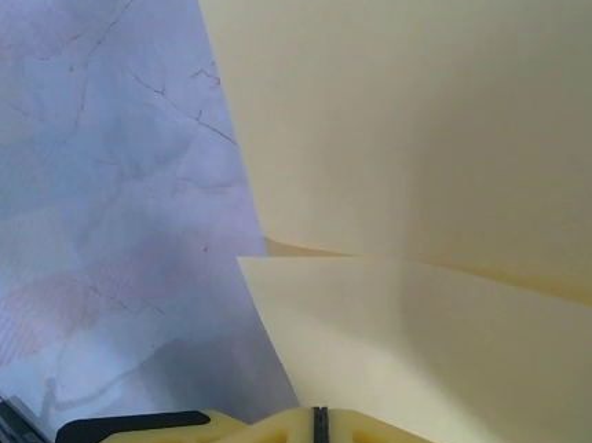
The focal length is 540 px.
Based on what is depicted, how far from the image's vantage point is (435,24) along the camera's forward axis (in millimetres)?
81

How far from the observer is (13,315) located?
331mm

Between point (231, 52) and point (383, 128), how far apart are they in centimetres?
4.1

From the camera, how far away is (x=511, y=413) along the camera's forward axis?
94mm

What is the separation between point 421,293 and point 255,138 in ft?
0.161

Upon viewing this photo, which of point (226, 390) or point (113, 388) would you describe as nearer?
point (226, 390)

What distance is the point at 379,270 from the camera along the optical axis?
0.345 ft

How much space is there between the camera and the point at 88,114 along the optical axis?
171mm

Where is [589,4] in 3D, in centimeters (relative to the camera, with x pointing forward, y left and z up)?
(6.6, -3.6, 2.7)

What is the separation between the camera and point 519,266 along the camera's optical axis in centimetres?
8.4

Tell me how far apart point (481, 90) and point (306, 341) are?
74 millimetres

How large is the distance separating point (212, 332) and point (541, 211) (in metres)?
0.108

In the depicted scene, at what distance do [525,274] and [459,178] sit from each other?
0.018 m

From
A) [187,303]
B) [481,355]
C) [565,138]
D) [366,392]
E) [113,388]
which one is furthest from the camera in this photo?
[113,388]

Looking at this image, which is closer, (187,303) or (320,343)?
(320,343)

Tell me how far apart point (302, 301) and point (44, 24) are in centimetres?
12.3

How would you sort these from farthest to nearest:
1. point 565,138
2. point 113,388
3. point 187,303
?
point 113,388, point 187,303, point 565,138

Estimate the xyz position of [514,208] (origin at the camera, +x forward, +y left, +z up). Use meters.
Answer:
(0.081, -0.033, 0.002)

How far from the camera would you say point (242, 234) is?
134 mm

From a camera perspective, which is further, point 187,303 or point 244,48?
point 187,303

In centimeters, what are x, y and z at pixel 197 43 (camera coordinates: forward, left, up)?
(12.2, 2.2, 4.0)

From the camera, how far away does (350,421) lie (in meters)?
0.082

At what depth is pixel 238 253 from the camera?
0.451ft
